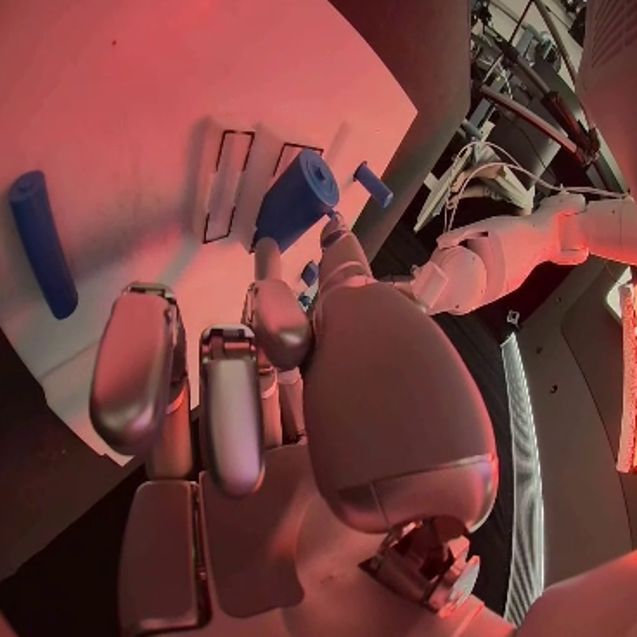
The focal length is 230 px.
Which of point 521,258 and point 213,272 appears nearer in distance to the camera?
point 213,272

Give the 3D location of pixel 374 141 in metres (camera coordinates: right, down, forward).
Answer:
(0.060, -0.150, 0.214)

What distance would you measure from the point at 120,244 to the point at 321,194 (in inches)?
4.14

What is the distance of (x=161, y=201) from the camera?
3.59 inches

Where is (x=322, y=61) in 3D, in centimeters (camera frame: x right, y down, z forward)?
(0.3, -11.8, 10.2)

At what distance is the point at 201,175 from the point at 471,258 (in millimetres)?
358

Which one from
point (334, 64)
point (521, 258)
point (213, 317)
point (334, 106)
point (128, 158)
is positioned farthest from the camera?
point (521, 258)

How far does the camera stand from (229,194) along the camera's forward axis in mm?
110

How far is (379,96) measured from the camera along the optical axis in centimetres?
16.5

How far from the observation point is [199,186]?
0.10 m

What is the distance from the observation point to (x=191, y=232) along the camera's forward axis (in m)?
0.12

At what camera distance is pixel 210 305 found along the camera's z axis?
0.19 metres

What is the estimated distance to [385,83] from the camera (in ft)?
0.51

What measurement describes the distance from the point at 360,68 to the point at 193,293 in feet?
0.59

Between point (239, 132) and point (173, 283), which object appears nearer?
point (239, 132)

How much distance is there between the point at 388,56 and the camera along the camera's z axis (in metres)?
0.13

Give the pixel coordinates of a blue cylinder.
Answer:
(42, 243)

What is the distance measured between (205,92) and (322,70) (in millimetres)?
74
